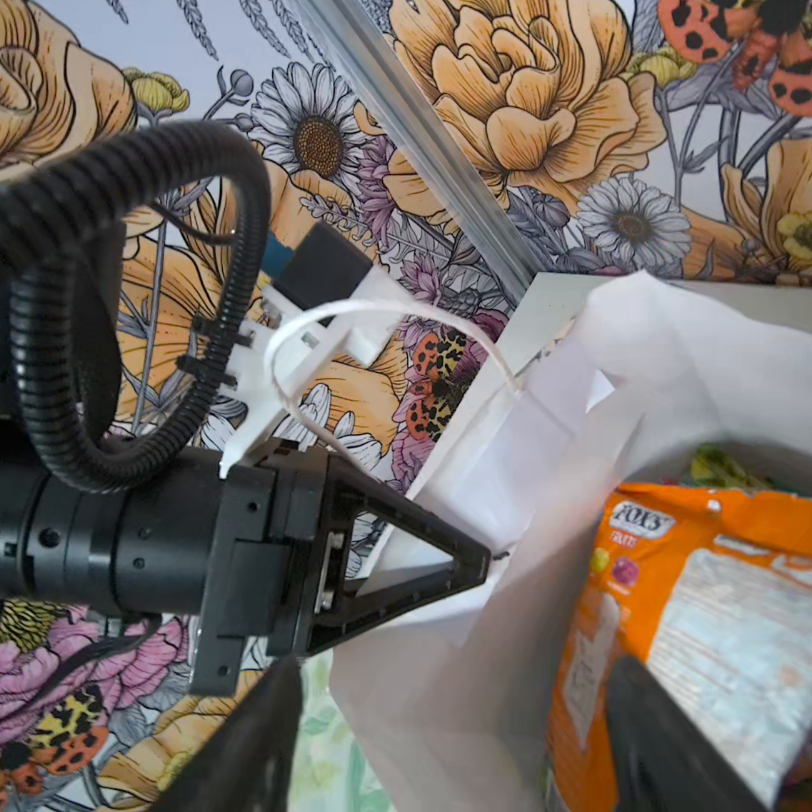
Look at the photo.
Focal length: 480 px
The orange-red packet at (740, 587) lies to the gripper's right.
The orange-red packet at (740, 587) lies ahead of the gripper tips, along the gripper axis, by 5.9 cm.
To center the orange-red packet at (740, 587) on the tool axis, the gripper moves 9.7 cm to the right and 3.9 cm down.
